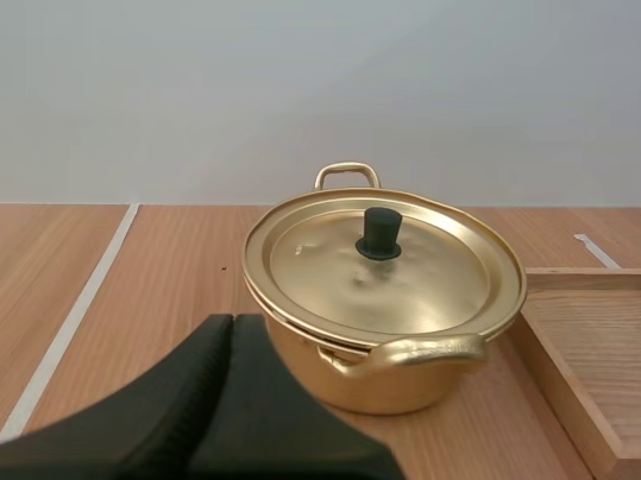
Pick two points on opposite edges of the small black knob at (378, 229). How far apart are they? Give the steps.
Physical size ~ 3.2 cm
Opposite edges: (376, 260), (380, 207)
Apparent size = sqrt((380 - 376)**2 + (260 - 207)**2) = 53 px
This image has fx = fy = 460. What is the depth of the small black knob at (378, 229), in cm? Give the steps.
Distance from the camera = focal length * physical size / apparent size = 460 * 3.2 / 53 = 27.8 cm
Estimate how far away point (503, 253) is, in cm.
28.7
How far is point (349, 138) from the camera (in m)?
0.460
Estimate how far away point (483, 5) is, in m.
0.400
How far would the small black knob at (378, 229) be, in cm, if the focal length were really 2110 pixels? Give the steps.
Distance from the camera = focal length * physical size / apparent size = 2110 * 3.2 / 53 = 127.4 cm
